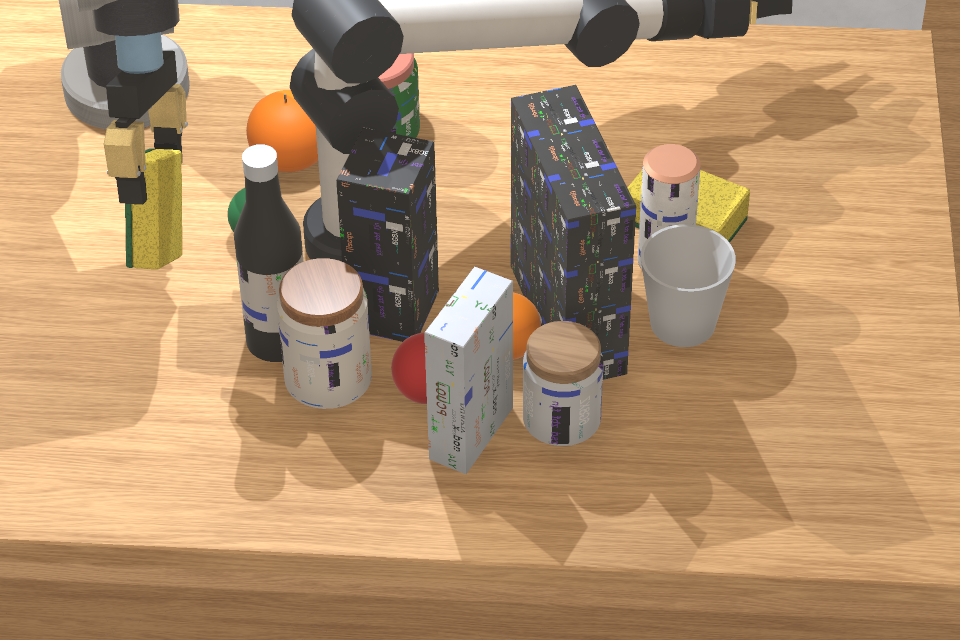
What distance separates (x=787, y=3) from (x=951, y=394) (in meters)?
0.46

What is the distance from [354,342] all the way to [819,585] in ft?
1.50

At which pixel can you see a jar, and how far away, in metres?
(324, 333), 2.079 metres

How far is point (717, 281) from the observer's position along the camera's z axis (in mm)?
2205

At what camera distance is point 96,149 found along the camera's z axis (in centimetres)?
240.2

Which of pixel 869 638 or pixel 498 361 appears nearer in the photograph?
pixel 498 361

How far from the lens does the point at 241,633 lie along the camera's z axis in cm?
308.8

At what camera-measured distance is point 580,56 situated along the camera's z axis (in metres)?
2.27

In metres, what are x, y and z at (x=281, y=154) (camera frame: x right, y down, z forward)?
(-0.195, -0.162, 2.329)

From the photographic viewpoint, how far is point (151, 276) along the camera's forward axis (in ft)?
7.47

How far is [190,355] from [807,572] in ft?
1.99

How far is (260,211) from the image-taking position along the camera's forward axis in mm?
2078

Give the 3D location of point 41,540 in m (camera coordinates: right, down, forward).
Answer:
(-0.380, 0.191, 2.056)

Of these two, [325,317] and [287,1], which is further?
[287,1]

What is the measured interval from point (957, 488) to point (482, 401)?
42.5cm

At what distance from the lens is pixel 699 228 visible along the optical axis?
219.1 centimetres

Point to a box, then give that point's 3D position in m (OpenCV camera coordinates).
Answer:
[469,369], at (-0.009, 0.042, 2.014)

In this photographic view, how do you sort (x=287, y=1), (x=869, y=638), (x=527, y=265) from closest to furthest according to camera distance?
(x=527, y=265) < (x=287, y=1) < (x=869, y=638)

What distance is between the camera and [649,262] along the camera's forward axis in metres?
2.19
